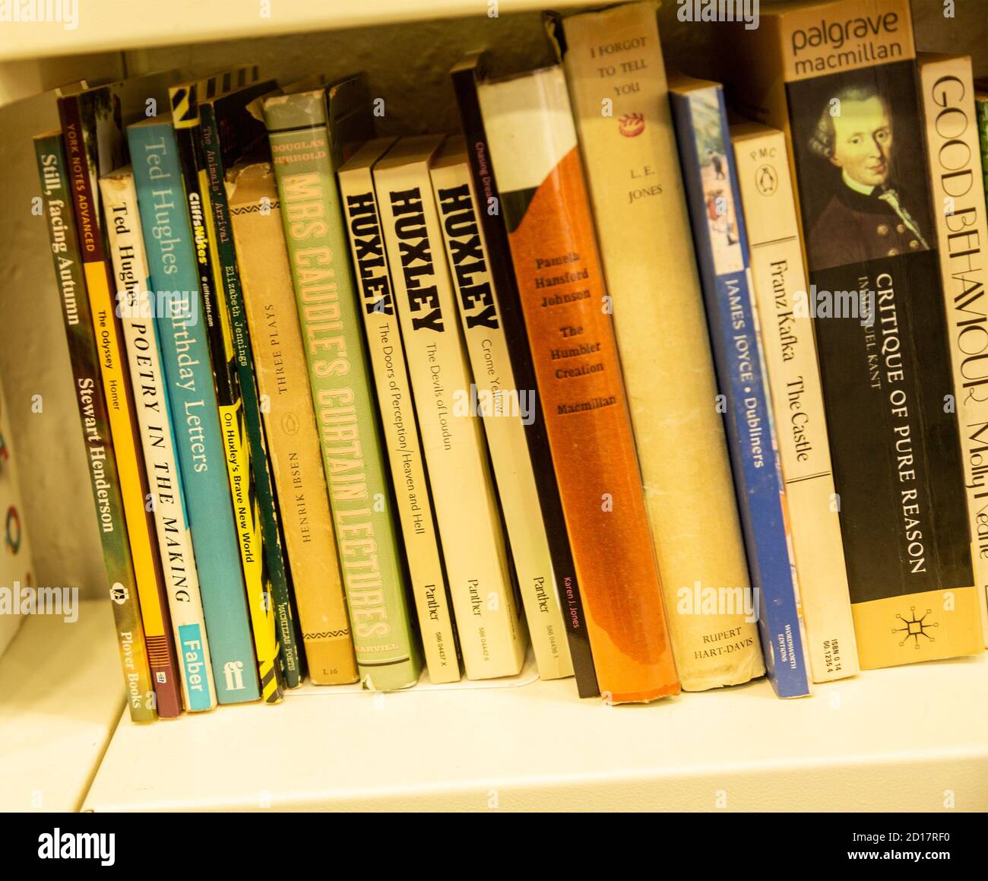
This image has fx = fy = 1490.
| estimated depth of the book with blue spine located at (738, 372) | 47.1 centimeters |
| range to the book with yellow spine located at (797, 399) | 48.1 centimeters |
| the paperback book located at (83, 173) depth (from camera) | 48.0 centimeters |
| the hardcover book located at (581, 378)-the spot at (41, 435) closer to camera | the hardcover book located at (581, 378) |
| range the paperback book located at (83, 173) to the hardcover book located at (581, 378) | 17.3 centimeters |
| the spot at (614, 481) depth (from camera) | 48.0 centimeters |
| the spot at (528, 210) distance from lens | 46.0 centimeters |
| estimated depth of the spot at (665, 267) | 47.0 centimeters |
